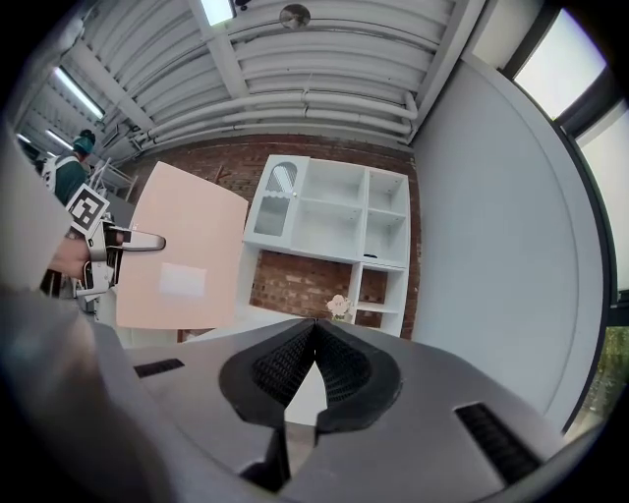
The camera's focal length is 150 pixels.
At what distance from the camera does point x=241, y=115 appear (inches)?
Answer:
45.6 in
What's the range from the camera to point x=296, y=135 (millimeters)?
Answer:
1394 mm
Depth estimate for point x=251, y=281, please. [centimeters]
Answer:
100.2 cm
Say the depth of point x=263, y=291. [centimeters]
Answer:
108.6 cm
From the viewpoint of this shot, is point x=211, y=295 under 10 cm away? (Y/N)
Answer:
N
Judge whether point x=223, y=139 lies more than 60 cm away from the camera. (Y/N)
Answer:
Y
